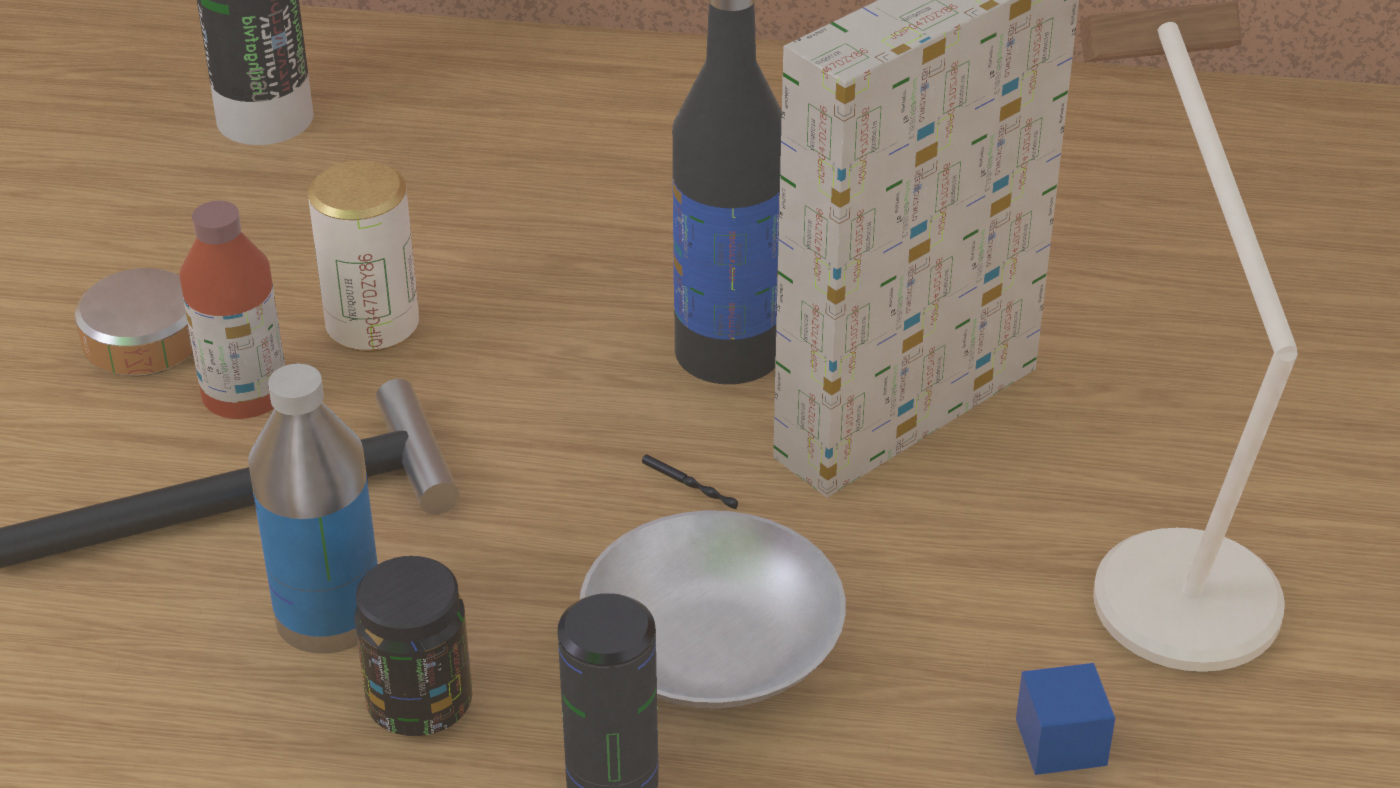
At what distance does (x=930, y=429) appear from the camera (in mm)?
1606

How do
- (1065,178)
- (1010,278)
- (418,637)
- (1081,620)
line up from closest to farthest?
1. (418,637)
2. (1081,620)
3. (1010,278)
4. (1065,178)

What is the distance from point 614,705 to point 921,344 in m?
0.37

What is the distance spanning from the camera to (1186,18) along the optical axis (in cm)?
140.1

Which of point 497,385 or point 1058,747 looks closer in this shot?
point 1058,747

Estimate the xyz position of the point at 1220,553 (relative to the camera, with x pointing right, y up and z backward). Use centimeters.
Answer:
(32.5, -10.0, -149.8)

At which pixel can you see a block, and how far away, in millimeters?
[1065, 718], 1362 millimeters

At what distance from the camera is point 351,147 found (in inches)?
73.40

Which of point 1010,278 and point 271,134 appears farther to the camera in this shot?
point 271,134

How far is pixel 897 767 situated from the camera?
1391mm

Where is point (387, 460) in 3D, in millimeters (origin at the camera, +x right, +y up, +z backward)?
(-204, -43, -1566)

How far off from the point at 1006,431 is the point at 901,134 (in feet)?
0.92

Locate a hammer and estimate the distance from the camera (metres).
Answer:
[235,490], 1.538 metres

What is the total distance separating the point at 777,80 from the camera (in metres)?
1.94

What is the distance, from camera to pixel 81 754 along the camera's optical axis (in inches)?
55.08

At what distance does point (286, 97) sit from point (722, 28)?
0.49 meters

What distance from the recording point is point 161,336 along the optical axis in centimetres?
163.9

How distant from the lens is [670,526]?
4.904 ft

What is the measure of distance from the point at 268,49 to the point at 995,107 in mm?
622
